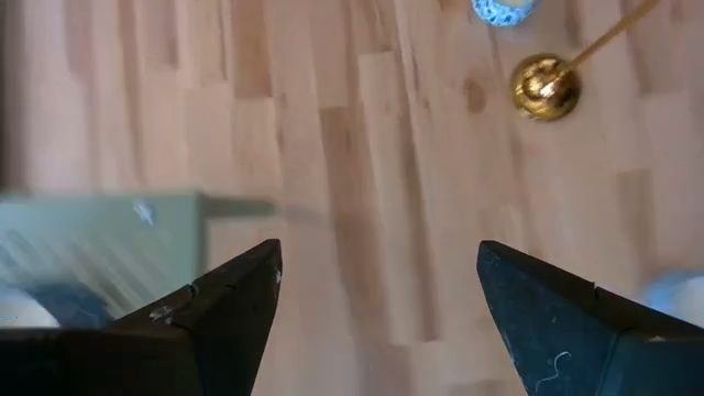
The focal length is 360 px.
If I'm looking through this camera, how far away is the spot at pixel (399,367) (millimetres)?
~323 millimetres

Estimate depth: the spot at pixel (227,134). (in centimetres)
~35.2 centimetres

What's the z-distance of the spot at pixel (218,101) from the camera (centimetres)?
~35.6 centimetres

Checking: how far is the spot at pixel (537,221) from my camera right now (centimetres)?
~33.2 centimetres

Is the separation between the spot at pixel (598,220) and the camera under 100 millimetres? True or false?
false

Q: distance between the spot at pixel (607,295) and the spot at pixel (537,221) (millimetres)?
~288 millimetres

